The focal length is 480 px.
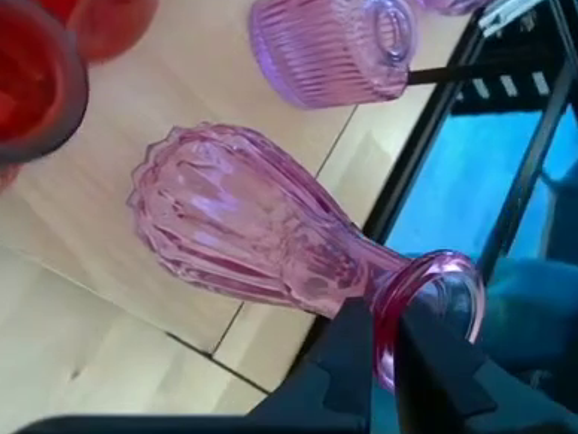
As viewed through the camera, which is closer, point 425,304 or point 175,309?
point 425,304

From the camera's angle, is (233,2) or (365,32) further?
(233,2)

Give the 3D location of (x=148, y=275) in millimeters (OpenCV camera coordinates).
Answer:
(-68, 29, 242)

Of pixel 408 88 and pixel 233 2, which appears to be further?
pixel 408 88

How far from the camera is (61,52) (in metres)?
0.113

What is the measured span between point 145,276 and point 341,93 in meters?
0.134

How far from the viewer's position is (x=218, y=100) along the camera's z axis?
0.848 ft

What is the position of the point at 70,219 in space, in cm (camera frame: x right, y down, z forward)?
(-9.5, 0.1, 22.0)

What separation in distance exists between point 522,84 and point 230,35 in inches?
20.30

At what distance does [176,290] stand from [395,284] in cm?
17.0

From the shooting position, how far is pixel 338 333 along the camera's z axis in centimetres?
8.4

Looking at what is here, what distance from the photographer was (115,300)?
0.234 meters

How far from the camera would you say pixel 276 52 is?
0.260 m

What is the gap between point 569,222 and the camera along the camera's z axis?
2.318 m

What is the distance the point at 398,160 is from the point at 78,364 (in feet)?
0.954

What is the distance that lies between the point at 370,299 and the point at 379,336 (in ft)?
0.070

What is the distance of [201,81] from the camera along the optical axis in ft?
0.825

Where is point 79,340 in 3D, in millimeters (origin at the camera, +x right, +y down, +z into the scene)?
(-112, 67, 268)

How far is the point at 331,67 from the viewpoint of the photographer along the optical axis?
0.778ft

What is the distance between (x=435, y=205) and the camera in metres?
0.468

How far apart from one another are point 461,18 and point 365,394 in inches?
18.86

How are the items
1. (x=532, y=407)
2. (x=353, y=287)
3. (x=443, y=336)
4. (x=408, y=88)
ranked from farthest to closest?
(x=408, y=88)
(x=353, y=287)
(x=443, y=336)
(x=532, y=407)

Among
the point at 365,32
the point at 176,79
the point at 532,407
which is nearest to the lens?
the point at 532,407
